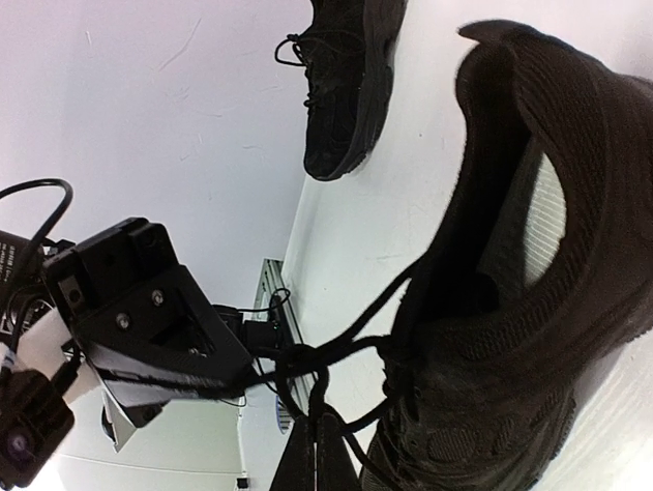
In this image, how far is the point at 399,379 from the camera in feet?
0.40

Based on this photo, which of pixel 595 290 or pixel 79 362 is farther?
pixel 79 362

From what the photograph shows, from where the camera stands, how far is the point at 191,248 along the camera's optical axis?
67.8cm

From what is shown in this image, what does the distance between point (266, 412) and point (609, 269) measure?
676 mm

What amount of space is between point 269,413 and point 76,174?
58.8 centimetres

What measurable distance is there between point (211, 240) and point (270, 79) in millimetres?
329

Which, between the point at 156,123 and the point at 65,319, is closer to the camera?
the point at 65,319

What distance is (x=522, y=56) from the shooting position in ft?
0.22

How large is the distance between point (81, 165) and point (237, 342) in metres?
0.62

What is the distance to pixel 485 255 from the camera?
0.509 feet

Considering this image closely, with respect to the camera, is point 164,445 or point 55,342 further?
point 164,445

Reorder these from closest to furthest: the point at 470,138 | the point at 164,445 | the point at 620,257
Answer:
the point at 620,257 → the point at 470,138 → the point at 164,445

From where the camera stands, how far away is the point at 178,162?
599 millimetres

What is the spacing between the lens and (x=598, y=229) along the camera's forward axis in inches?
2.77

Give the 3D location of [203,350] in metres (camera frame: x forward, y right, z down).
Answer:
(0.162, -0.060, 0.051)

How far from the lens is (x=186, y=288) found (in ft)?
0.52

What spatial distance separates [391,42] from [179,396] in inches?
16.04

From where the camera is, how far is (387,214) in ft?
1.14

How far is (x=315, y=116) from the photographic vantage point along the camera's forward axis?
39.6 centimetres

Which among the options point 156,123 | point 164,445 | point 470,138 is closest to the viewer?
point 470,138

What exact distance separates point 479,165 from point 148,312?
6.08 inches

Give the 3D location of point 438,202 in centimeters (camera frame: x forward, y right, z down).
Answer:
(27.3, 8.9, -3.4)

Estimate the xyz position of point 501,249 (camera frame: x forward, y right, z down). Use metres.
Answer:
(0.151, 0.080, 0.002)
